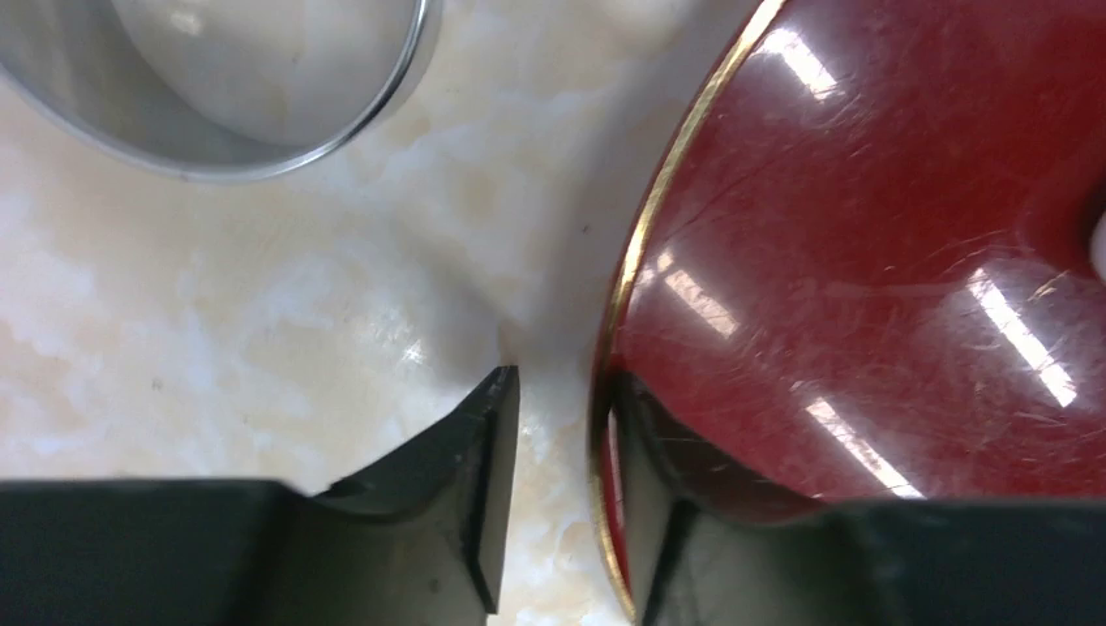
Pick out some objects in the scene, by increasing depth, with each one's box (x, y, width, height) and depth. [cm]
- metal cup: [0, 0, 440, 181], 11.3 cm
- red plate: [592, 0, 514, 565], 13.8 cm

